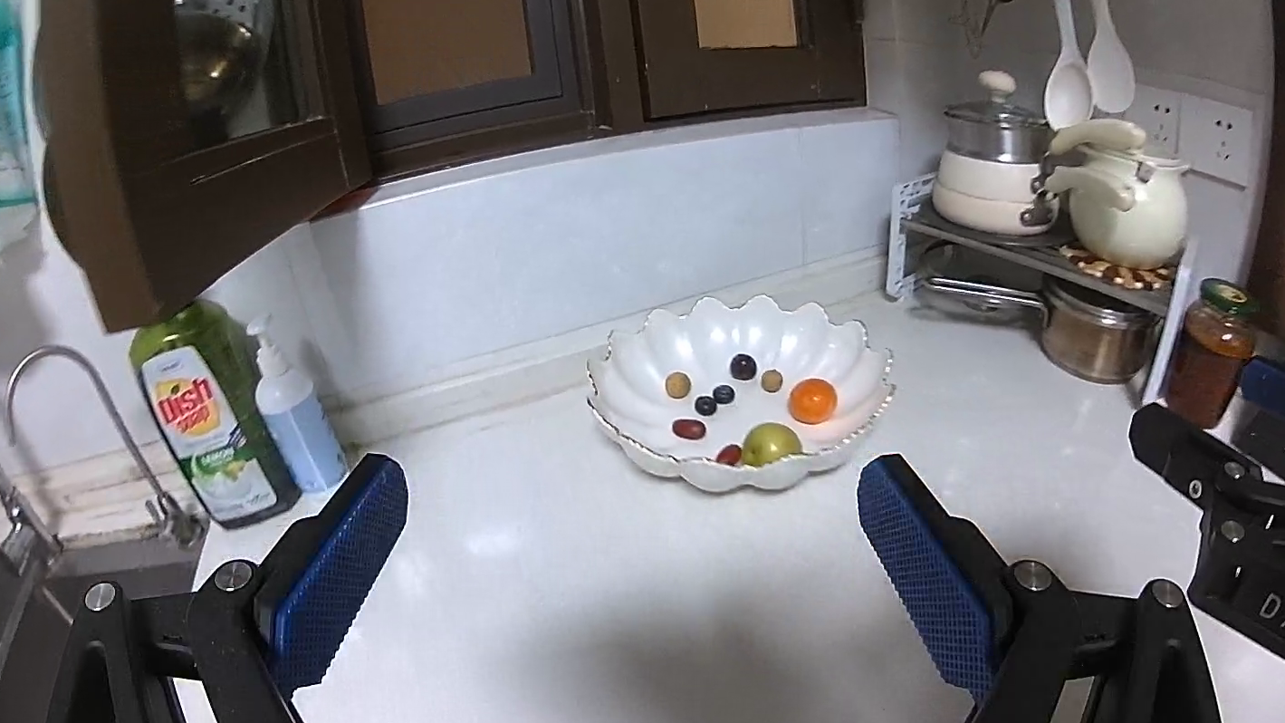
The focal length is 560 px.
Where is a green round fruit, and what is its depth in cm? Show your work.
Location: (771, 444)
Edge pixels: (742, 450), (795, 434)
Span in the image = √((795 − 742)² + (450 − 434)²) = 55 px
True span ≈ 4.4 cm
Depth = focal length × true span / span in the image = 560 × 4.4 / 55 = 44.8 cm
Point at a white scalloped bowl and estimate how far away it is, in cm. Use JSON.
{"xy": [865, 360], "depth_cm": 50.5}
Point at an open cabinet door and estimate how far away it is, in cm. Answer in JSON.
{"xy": [186, 47], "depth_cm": 30.2}
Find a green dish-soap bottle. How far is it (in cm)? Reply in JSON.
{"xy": [203, 409], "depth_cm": 37.6}
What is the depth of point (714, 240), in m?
0.647
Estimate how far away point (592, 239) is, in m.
0.589
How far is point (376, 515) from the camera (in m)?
0.094
